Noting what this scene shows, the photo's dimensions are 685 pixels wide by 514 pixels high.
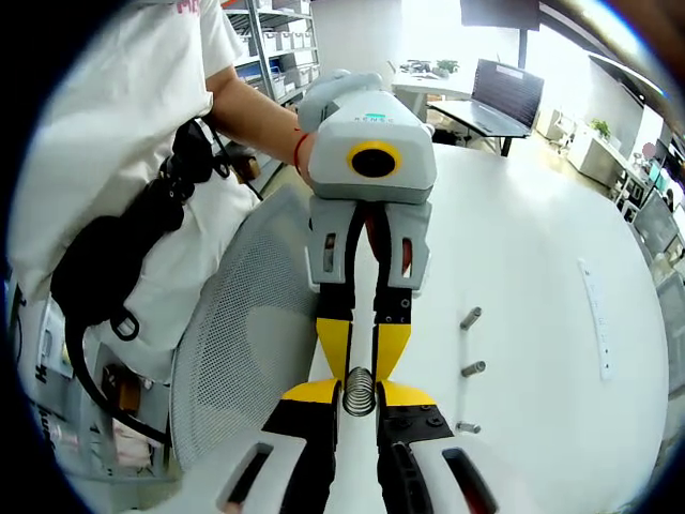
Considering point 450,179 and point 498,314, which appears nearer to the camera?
point 498,314

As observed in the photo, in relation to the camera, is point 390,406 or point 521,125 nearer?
point 390,406

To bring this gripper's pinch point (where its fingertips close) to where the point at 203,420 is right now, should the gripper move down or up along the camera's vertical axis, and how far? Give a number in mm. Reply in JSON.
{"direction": "down", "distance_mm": 100}

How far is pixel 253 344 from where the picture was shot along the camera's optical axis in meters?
0.276

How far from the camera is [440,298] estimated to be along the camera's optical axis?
13.60 inches

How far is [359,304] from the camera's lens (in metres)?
0.353

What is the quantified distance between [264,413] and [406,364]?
0.693 ft

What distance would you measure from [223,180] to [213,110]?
10.0 centimetres

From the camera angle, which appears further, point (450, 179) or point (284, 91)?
point (284, 91)

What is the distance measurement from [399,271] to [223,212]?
212 millimetres

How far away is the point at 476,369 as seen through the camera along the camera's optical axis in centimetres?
23.3

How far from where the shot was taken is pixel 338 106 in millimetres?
101

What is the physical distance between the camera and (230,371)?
0.235 metres

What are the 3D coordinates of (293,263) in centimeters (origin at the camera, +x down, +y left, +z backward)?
(-1.4, 9.6, -35.9)

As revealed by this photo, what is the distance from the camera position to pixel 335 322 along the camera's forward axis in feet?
0.436

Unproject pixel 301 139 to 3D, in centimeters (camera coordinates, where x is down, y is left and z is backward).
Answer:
(-13.1, 5.1, -19.2)

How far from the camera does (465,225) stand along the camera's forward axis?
0.425 metres

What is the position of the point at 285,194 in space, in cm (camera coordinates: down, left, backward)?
(-12.3, 10.7, -33.0)

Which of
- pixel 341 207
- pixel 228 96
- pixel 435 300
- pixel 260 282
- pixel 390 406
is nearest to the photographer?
pixel 390 406

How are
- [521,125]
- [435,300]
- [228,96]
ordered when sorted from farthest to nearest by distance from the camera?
[521,125] > [435,300] > [228,96]

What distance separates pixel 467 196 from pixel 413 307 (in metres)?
0.327

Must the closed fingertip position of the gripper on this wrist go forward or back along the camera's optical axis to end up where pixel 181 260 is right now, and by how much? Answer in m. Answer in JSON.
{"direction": "forward", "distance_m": 0.044}

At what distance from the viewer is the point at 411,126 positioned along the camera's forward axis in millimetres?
89

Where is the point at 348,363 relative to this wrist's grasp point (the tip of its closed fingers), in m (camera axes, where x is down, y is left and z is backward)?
(-0.006, 0.007, -0.007)

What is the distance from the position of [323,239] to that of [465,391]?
0.931 ft

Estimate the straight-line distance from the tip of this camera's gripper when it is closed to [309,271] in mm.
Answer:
71

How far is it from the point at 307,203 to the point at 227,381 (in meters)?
0.298
